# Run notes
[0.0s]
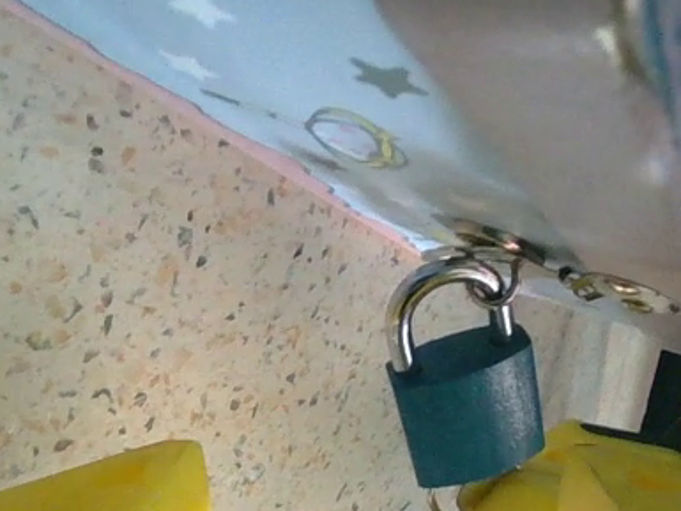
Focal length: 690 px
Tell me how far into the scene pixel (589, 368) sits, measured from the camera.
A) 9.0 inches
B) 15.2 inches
B
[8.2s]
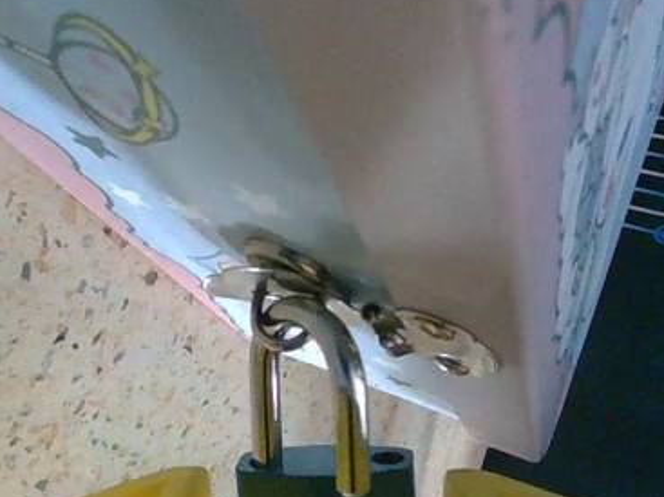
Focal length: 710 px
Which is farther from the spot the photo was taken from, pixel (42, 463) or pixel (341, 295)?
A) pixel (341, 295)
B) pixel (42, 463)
B
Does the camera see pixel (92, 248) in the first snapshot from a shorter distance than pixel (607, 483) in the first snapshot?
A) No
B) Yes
A
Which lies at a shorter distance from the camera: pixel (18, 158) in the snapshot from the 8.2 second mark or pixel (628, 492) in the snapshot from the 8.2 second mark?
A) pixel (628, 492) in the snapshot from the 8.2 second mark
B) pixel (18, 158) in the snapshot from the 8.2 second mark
B
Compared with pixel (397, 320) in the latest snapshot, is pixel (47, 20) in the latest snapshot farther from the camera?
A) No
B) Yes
A
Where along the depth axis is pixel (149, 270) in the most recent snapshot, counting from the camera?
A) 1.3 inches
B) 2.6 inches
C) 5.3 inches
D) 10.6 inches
C
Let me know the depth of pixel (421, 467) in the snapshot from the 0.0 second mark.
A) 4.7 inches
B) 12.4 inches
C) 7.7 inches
A
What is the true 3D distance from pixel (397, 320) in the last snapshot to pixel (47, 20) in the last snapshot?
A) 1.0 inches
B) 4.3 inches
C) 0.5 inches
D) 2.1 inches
D
